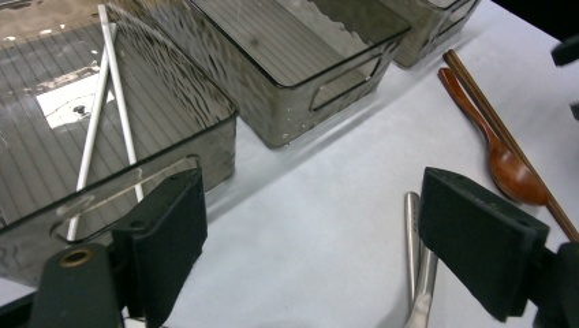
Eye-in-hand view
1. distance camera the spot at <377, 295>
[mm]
Its depth is about 213 millimeters.
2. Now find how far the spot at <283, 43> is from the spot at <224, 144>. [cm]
Approximately 19.4 centimeters.
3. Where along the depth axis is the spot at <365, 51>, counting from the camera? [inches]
The spot at <365, 51> sits about 9.1 inches away.
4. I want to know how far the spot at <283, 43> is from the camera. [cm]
34.0 centimeters or so.
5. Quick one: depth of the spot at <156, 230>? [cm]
The spot at <156, 230> sits about 6.6 centimeters away.
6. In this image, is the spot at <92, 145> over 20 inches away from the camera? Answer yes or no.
no
